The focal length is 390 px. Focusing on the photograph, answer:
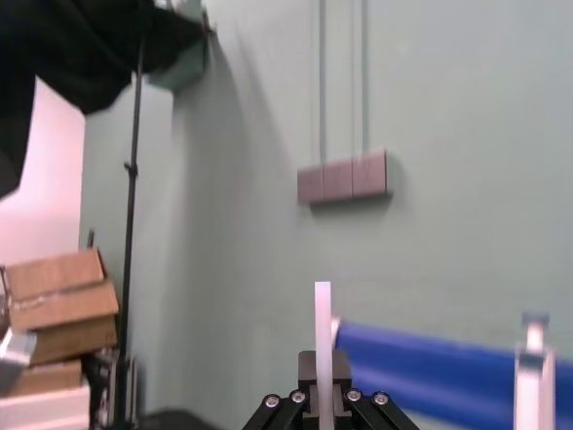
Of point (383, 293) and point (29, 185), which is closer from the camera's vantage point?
point (383, 293)

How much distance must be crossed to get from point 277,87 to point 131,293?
122.1 cm

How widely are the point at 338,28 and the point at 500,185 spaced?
577 mm

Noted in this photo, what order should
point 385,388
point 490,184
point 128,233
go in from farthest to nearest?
point 128,233, point 490,184, point 385,388

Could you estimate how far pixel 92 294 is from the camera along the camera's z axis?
1.698 meters

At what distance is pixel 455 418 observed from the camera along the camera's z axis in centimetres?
31.2

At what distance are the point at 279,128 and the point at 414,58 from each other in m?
0.430

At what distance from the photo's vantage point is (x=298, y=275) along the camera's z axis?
1014 millimetres

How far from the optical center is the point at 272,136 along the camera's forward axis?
1133 mm

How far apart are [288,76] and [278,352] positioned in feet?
2.545

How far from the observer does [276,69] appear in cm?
114.4

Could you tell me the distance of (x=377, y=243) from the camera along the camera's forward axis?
33.22 inches

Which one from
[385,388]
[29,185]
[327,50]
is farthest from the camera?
[29,185]

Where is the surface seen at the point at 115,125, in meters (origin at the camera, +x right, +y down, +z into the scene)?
(-0.939, -0.492, 2.146)

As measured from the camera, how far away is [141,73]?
1.206 m

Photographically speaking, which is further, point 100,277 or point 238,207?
point 100,277

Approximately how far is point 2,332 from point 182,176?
3.824 feet

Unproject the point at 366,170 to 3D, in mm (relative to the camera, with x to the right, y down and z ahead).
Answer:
(175, -97, 831)

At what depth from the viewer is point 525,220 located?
0.632 metres

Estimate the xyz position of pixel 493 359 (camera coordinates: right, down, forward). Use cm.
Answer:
(17.2, 12.0, 30.9)

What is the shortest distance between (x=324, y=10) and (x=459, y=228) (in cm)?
67.9

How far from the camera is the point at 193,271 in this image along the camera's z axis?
1.410m

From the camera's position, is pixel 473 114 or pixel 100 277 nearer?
pixel 473 114
